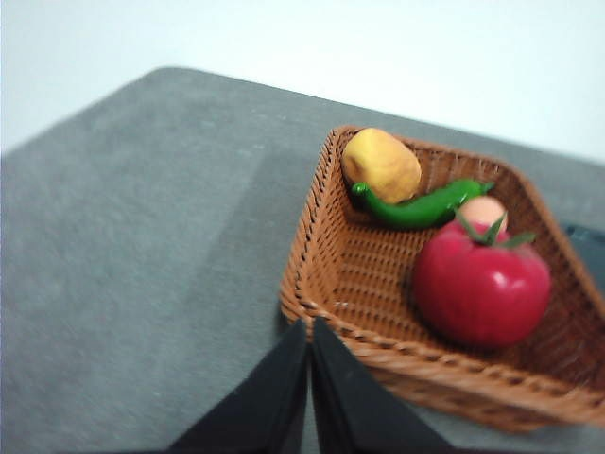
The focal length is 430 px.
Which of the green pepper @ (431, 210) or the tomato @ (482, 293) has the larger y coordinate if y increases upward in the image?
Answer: the green pepper
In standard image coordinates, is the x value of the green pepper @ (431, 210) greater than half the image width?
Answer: yes
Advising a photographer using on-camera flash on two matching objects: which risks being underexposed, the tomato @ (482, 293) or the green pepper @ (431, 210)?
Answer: the green pepper
